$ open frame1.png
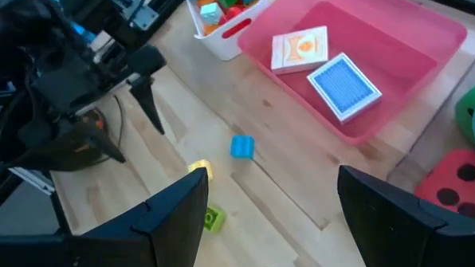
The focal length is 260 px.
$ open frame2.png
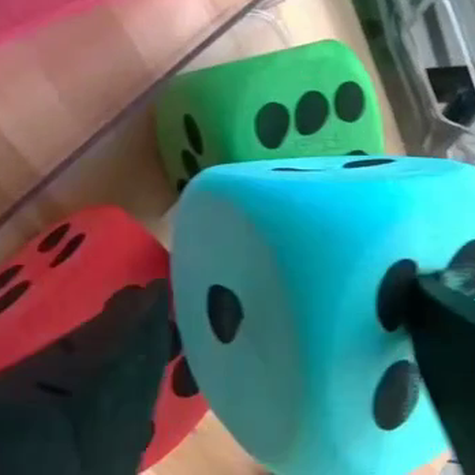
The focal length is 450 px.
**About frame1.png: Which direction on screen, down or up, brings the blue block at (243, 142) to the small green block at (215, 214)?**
down

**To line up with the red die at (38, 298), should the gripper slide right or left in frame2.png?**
left

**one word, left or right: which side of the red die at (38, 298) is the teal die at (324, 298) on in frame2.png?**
right

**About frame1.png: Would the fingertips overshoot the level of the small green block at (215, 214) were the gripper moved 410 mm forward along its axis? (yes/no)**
yes

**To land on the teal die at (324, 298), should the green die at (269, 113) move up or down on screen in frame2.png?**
down

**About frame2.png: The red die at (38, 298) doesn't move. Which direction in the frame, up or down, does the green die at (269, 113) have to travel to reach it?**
down

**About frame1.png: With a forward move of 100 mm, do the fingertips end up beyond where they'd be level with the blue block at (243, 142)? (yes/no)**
no

